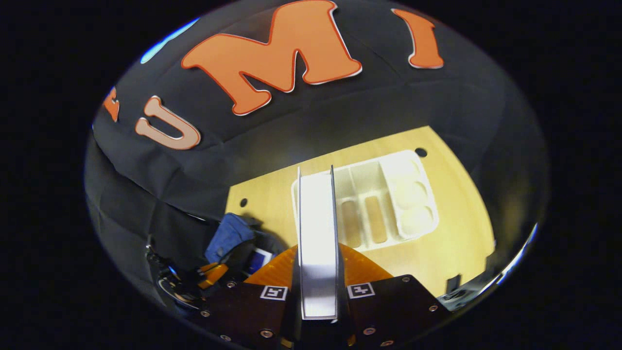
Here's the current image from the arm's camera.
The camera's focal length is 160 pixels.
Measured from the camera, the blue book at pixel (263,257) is 48.7cm away.
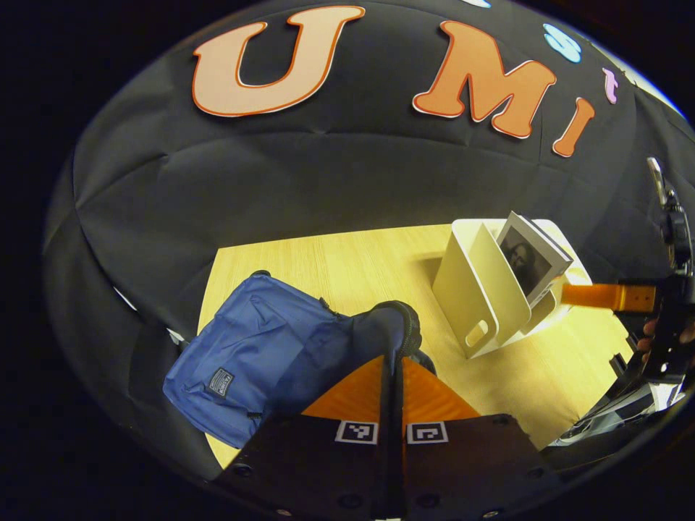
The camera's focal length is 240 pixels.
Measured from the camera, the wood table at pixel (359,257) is 59.3cm away.
